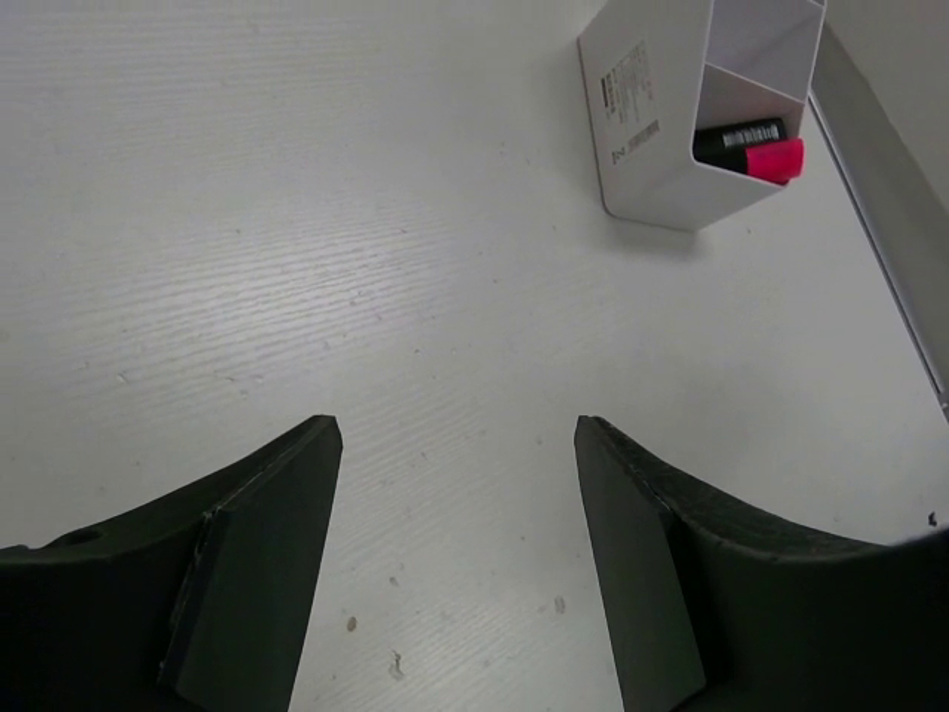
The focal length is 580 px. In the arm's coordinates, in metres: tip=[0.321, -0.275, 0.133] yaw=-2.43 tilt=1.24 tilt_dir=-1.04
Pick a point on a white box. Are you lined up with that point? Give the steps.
White box: at (673, 67)
Spot straight below the gripper: (330, 478)
Offset right in the picture: about 0.154 m
Offset up in the picture: about 0.226 m
Picture right, in the arm's axes = (cos(yaw), sin(yaw)) = (cos(-2.43), sin(-2.43)) = (-0.757, -0.653)
Picture up, in the arm's axes = (-sin(yaw), cos(yaw)) = (0.653, -0.757)
Move = offset right * picture right + offset up * picture up = 0.154 * (-0.757, -0.653) + 0.226 * (0.653, -0.757) = (0.031, -0.272) m
New position = tip + move = (0.321, -0.275) + (0.031, -0.272) = (0.352, -0.547) m
Length of the move = sqrt(0.031^2 + (-0.272)^2) = 0.274 m
Lined up (within 0.02 m)? 0.274 >= 0.02, so no
